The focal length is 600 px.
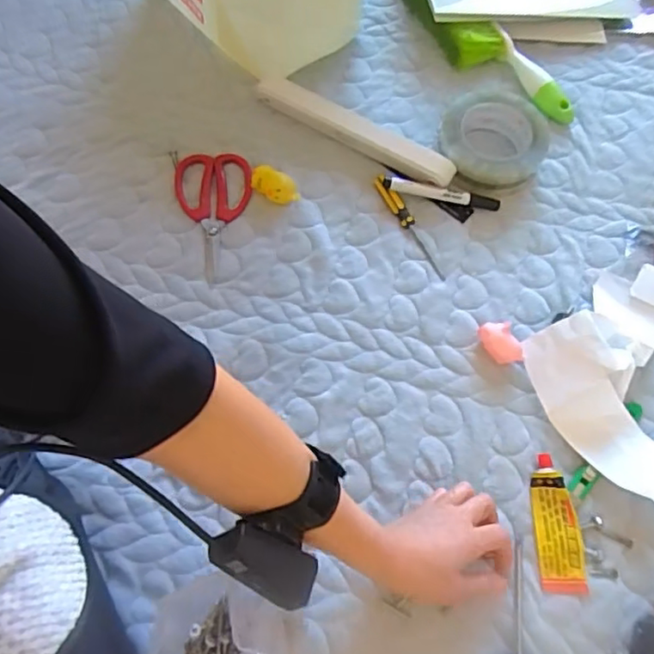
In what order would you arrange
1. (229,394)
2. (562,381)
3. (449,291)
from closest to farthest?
(229,394) < (562,381) < (449,291)

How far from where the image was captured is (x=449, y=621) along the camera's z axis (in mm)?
513

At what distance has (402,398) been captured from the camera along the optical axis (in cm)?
59.3

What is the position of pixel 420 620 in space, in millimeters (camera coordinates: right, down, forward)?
(78, 244, 516)

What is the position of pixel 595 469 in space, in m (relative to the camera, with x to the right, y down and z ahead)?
(0.245, 0.129, 0.557)

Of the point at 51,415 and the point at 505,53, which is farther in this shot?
the point at 505,53

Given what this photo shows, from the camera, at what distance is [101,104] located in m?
0.707

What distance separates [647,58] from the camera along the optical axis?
0.771 m

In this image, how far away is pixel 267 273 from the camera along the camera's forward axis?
0.632 m

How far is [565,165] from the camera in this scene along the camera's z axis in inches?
27.80

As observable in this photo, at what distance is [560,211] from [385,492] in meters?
0.375

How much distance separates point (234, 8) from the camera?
0.663 meters

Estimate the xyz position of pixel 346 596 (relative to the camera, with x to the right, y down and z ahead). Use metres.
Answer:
(0.017, 0.228, 0.521)

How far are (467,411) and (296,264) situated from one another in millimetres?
229

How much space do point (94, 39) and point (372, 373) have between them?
1.795ft

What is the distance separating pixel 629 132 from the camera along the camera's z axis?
2.374 ft

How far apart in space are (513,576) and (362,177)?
0.435 metres

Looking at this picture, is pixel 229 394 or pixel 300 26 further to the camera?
pixel 300 26

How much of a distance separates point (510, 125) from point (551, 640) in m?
0.529

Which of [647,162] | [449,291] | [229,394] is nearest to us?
[229,394]

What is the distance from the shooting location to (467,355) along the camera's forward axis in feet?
2.004

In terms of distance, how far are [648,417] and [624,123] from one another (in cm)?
36.9

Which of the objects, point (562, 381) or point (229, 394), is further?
point (562, 381)
